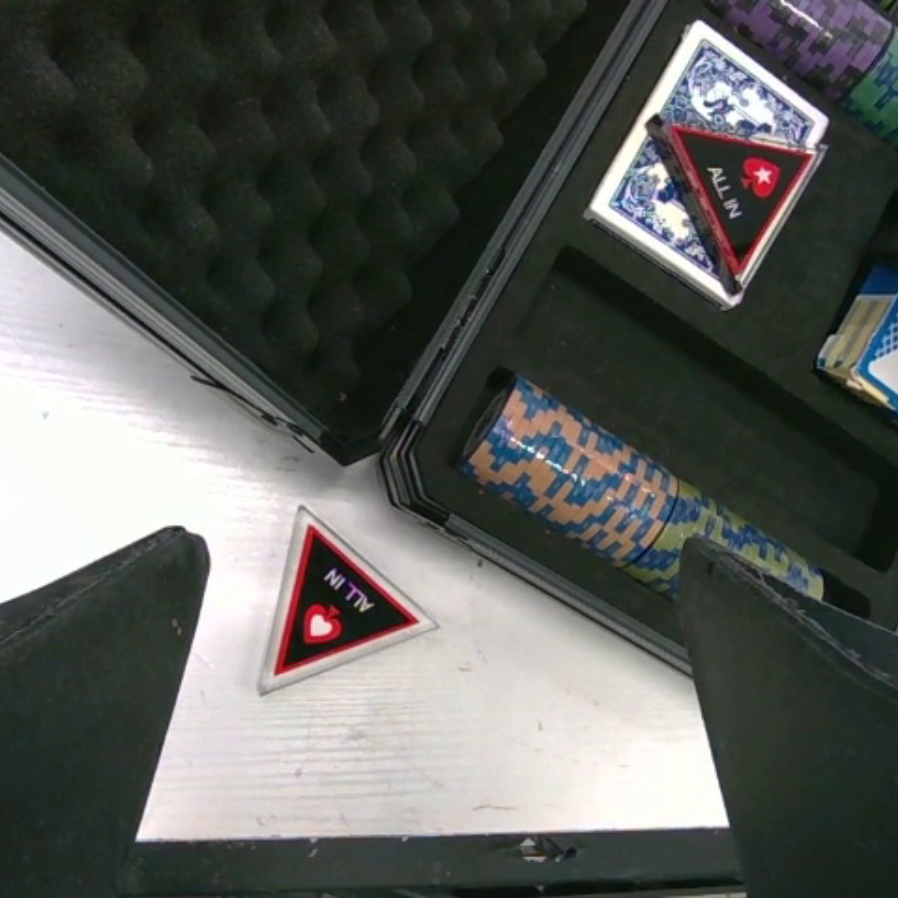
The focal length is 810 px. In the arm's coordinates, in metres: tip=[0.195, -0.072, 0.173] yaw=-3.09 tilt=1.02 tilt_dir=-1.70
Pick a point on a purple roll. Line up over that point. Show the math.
Purple roll: at (824, 36)
Going straight down, the gripper lands at: (336, 546)
Error right in the picture ≈ 0.172 m
Error up in the picture ≈ 0.194 m
Picture right, in the arm's axes = (cos(yaw), sin(yaw)) = (cos(-3.09), sin(-3.09)) = (-0.999, -0.052)
Picture up, in the arm's axes = (-sin(yaw), cos(yaw)) = (0.052, -0.999)
Move = error right × picture right + error up × picture up = 0.172 × (-0.999, -0.052) + 0.194 × (0.052, -0.999) = (-0.162, -0.203) m
Goal = tip + move = (0.195, -0.072) + (-0.162, -0.203) = (0.033, -0.275) m
Length of the move = √((-0.162)² + (-0.203)²) = 0.260 m
Lined up to begin with (within 0.02 m)? 0.260 ≥ 0.02, so no
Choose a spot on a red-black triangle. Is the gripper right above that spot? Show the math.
Red-black triangle: at (345, 608)
Going straight down, the gripper lands at: (336, 546)
Error right in the picture ≈ 0.004 m
Error up in the picture ≈ -0.023 m
Picture right, in the arm's axes = (cos(yaw), sin(yaw)) = (cos(-3.09), sin(-3.09)) = (-0.999, -0.052)
Picture up, in the arm's axes = (-sin(yaw), cos(yaw)) = (0.052, -0.999)
Move = error right × picture right + error up × picture up = 0.004 × (-0.999, -0.052) + (-0.023) × (0.052, -0.999) = (-0.005, 0.023) m
Goal = tip + move = (0.195, -0.072) + (-0.005, 0.023) = (0.190, -0.049) m
Length of the move = √((-0.005)² + 0.023²) = 0.024 m
Lined up (within 0.02 m)? 0.024 ≥ 0.02, so no
